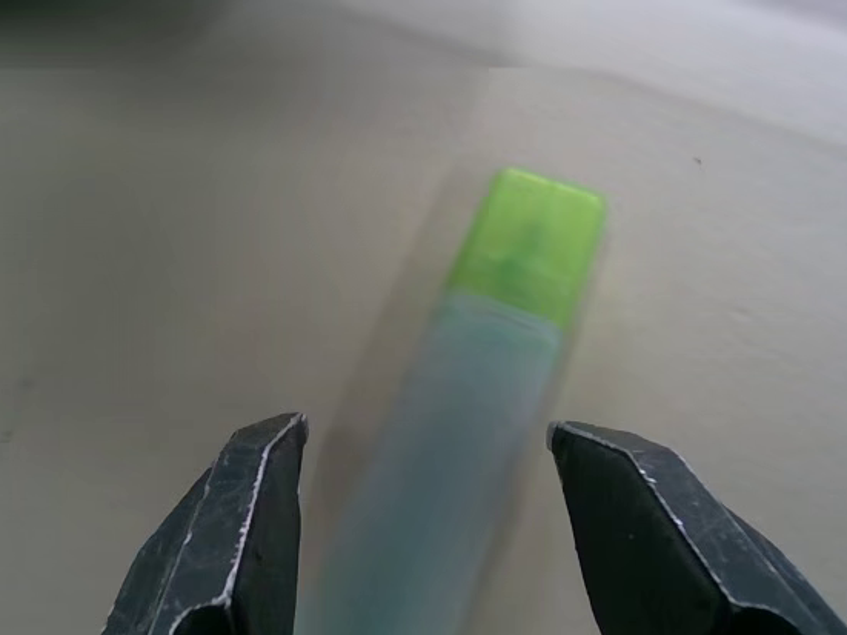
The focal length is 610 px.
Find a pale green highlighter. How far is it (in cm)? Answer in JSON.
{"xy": [378, 623], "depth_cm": 9.6}
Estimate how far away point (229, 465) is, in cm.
7.3
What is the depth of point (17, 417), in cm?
12.0
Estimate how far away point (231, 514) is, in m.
0.07
